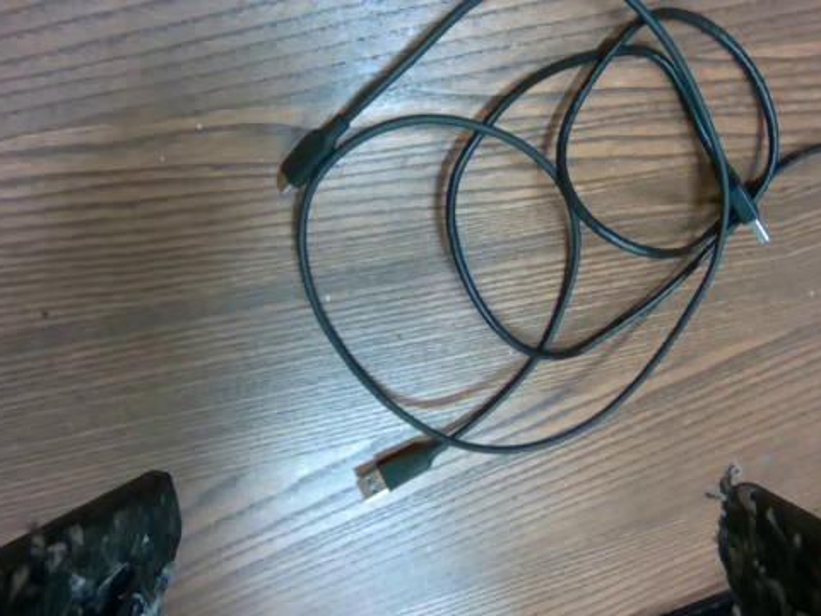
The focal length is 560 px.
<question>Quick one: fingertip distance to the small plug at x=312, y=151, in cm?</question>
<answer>17.7 cm</answer>
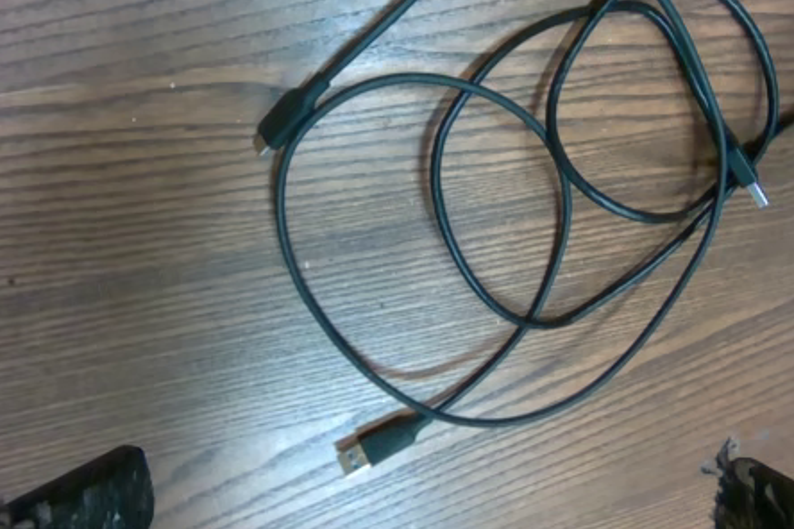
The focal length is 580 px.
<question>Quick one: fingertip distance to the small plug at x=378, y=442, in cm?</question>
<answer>19.9 cm</answer>
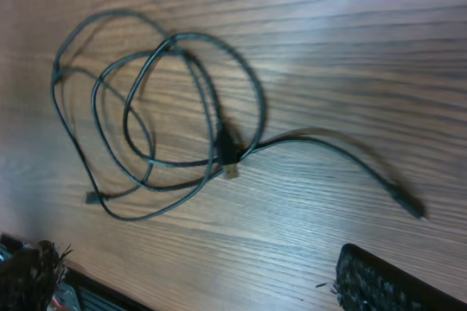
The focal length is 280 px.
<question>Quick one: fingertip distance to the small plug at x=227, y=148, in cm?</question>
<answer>14.8 cm</answer>
